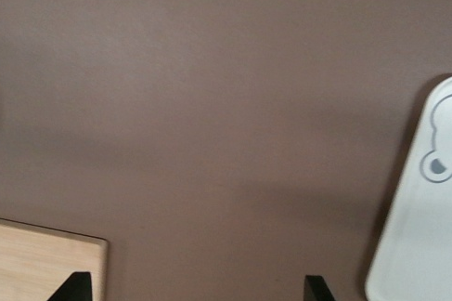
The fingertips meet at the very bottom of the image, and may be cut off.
If the hand keeps moving straight where it points, how far until the fingertips are level with the cream bear-printed tray at x=442, y=271?
A) 22.0 centimeters B) 15.4 centimeters
Answer: A
is the gripper right of the cream bear-printed tray at x=442, y=271
A) Yes B) No
Answer: B
